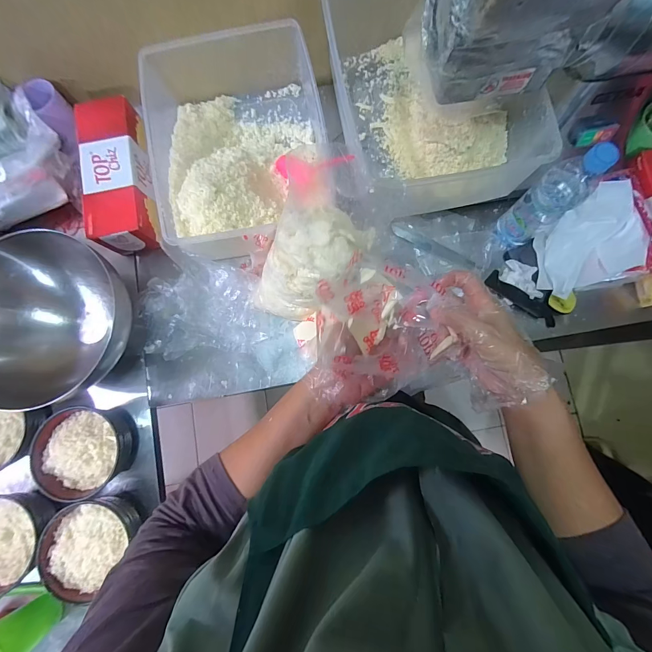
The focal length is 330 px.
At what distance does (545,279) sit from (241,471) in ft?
1.859

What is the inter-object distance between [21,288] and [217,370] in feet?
1.165

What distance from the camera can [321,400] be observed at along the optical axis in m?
0.359

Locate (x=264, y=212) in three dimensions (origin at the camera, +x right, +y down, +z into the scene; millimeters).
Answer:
(-104, -194, 560)

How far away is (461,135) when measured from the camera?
1.736 feet

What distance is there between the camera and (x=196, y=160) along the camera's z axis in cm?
58.9

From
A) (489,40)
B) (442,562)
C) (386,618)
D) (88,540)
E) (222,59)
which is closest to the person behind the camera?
(386,618)

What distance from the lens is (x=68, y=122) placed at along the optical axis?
0.613 metres

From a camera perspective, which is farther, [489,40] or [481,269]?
[481,269]

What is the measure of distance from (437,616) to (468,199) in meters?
0.569

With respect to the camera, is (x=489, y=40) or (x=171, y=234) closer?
(x=489, y=40)

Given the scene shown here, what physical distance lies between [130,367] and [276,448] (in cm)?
41.5

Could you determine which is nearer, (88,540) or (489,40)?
(489,40)

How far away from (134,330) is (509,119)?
29.67 inches

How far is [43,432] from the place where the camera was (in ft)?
1.802

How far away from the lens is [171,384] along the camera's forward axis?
2.024 ft

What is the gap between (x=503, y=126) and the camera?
539 mm

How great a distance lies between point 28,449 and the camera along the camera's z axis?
550 mm

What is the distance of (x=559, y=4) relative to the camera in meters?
0.312

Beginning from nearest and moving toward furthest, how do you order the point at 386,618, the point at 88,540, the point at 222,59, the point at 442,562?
the point at 386,618, the point at 442,562, the point at 88,540, the point at 222,59

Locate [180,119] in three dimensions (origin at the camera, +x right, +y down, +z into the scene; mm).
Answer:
(-286, -406, 644)

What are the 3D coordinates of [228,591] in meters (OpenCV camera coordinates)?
(-0.058, 0.158, 0.201)

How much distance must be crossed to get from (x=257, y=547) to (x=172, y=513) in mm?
167
